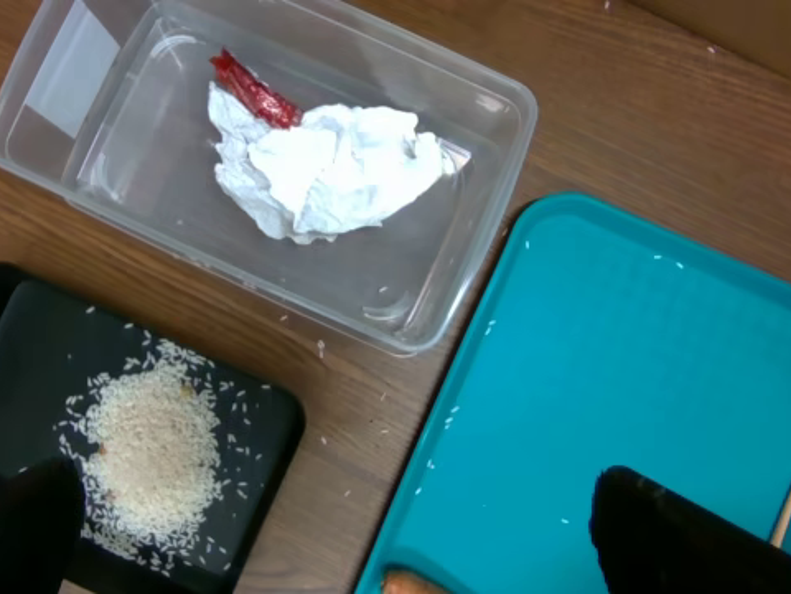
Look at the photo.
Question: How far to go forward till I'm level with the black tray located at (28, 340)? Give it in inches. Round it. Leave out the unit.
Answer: 12

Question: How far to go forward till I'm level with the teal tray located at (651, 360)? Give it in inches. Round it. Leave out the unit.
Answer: 11

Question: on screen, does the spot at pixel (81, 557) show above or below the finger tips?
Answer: below

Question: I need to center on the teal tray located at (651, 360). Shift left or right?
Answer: right

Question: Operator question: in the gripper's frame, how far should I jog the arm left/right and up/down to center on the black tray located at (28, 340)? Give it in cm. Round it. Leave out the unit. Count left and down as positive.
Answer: (25, 14)

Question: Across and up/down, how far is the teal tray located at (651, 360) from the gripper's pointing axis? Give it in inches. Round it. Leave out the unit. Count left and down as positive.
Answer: (-10, 6)

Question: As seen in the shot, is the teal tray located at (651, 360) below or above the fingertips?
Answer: above

